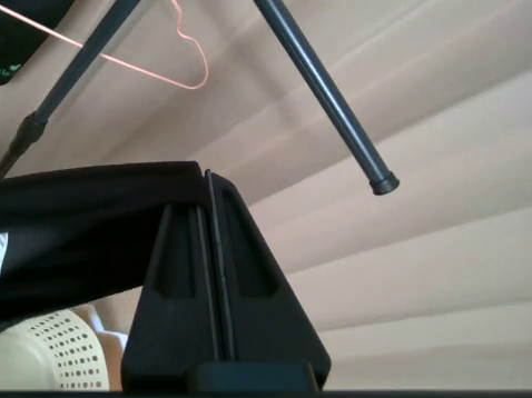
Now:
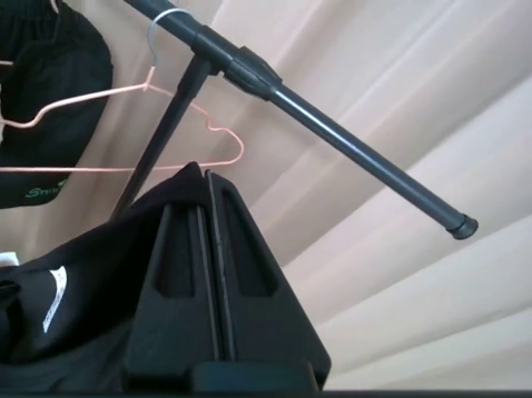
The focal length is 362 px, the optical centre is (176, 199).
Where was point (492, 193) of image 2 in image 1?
[422, 196]
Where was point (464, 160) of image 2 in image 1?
[409, 155]
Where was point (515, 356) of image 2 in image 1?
[388, 356]
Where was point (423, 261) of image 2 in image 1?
[341, 248]
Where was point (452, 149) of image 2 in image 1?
[402, 140]
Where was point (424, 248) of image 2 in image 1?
[347, 235]
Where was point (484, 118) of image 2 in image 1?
[440, 116]
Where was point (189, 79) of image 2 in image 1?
out of view
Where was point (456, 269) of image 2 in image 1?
[368, 263]
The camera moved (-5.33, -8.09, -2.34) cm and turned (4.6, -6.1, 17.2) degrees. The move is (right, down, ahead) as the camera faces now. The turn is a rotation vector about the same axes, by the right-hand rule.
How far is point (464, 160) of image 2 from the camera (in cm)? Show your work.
Same point in image 1: (409, 155)
Lens distortion: small
With the camera's turn undone = (409, 155) rotated by (-4.6, 6.1, -17.2) degrees = (442, 105)
Parallax in y = 105 − 160 = -55 px
Pixels from centre = 105 − 199 = -94 px
Depth = (focal length × move down − pixels from centre × move ahead) / parallax = (362 × (-8.09) − (-94) × (-2.34)) / (-55) = (-2928.58 − 219.96) / (-55) = -3148.54 / (-55) = 57.2 cm
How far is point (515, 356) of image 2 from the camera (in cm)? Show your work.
Same point in image 1: (388, 356)
Lens distortion: small
With the camera's turn undone = (388, 356) rotated by (-4.6, 6.1, -17.2) degrees = (499, 321)
Parallax in y = 321 − 356 = -35 px
Pixels from centre = 321 − 199 = 122 px
Depth = (focal length × move down − pixels from centre × move ahead) / parallax = (362 × (-8.09) − 122 × (-2.34)) / (-35) = (-2928.58 − (-285.48)) / (-35) = -2643.1 / (-35) = 75.5 cm
